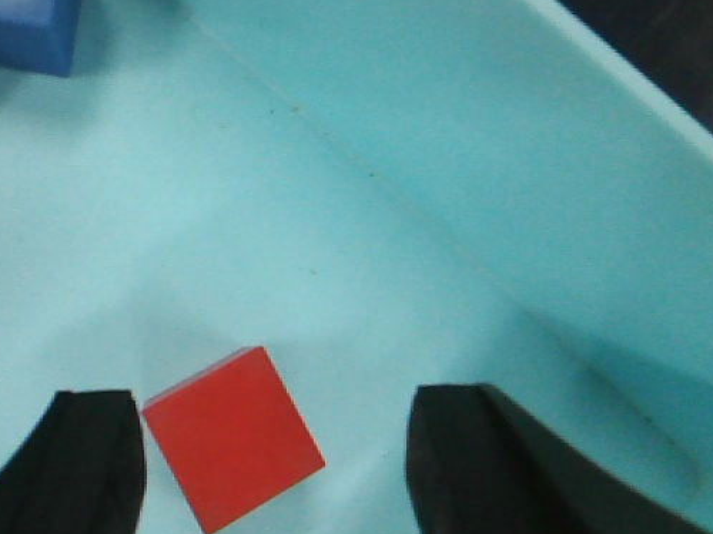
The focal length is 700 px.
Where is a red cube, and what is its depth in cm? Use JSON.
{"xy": [233, 437], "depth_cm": 18.2}
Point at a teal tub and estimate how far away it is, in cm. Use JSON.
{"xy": [338, 147], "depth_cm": 22.8}
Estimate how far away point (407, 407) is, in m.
0.227
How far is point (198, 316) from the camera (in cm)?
22.2
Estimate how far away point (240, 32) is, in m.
0.212
